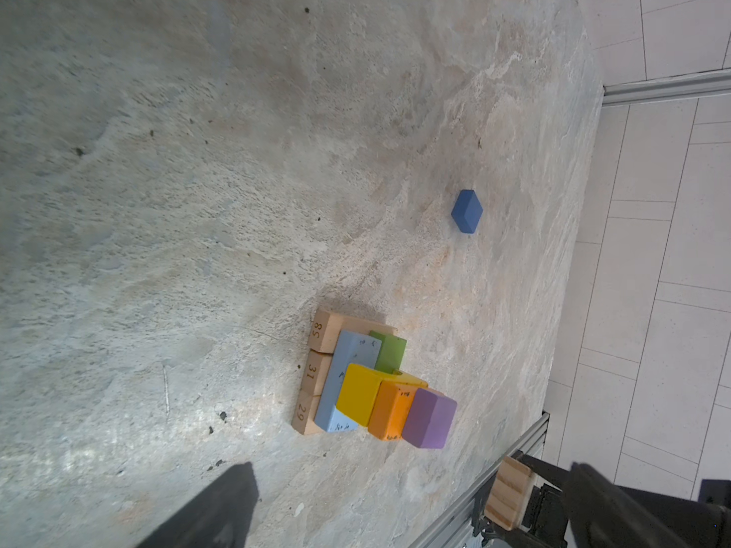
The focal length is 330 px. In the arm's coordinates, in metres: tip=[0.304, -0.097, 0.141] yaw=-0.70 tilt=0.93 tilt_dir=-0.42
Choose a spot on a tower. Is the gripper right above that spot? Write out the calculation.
Tower: at (364, 385)
Where the gripper would land: (202, 356)
Gap right in the picture ≈ 0.068 m
Gap up in the picture ≈ -0.029 m
Picture right, in the arm's axes = (cos(yaw), sin(yaw)) = (cos(-0.70), sin(-0.70)) = (0.765, -0.644)
Picture up, in the arm's axes = (-sin(yaw), cos(yaw)) = (0.644, 0.765)
Move = gap right × picture right + gap up × picture up = 0.068 × (0.765, -0.644) + (-0.029) × (0.644, 0.765) = (0.033, -0.066) m
Goal = tip + move = (0.304, -0.097) + (0.033, -0.066) = (0.337, -0.163) m
Distance to move = √(0.033² + (-0.066)²) = 0.074 m
Lined up (within 0.02 m)? 0.074 ≥ 0.02, so no
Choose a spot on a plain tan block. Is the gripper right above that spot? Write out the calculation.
Plain tan block: at (509, 490)
Where the gripper would land: (202, 356)
Gap right in the picture ≈ 0.083 m
Gap up in the picture ≈ -0.062 m
Picture right, in the arm's axes = (cos(yaw), sin(yaw)) = (cos(-0.70), sin(-0.70)) = (0.765, -0.644)
Picture up, in the arm's axes = (-sin(yaw), cos(yaw)) = (0.644, 0.765)
Move = gap right × picture right + gap up × picture up = 0.083 × (0.765, -0.644) + (-0.062) × (0.644, 0.765) = (0.024, -0.101) m
Goal = tip + move = (0.304, -0.097) + (0.024, -0.101) = (0.328, -0.198) m
Distance to move = √(0.024² + (-0.101)²) = 0.104 m
Lined up (within 0.02 m)? 0.104 ≥ 0.02, so no
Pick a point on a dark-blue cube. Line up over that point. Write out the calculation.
Dark-blue cube: at (466, 211)
Where the gripper would land: (202, 356)
Gap right in the picture ≈ 0.239 m
Gap up in the picture ≈ 0.063 m
Picture right, in the arm's axes = (cos(yaw), sin(yaw)) = (cos(-0.70), sin(-0.70)) = (0.765, -0.644)
Picture up, in the arm's axes = (-sin(yaw), cos(yaw)) = (0.644, 0.765)
Move = gap right × picture right + gap up × picture up = 0.239 × (0.765, -0.644) + 0.063 × (0.644, 0.765) = (0.223, -0.106) m
Goal = tip + move = (0.304, -0.097) + (0.223, -0.106) = (0.527, -0.203) m
Distance to move = √(0.223² + (-0.106)²) = 0.247 m
Lined up already (within 0.02 m)? 0.247 ≥ 0.02, so no
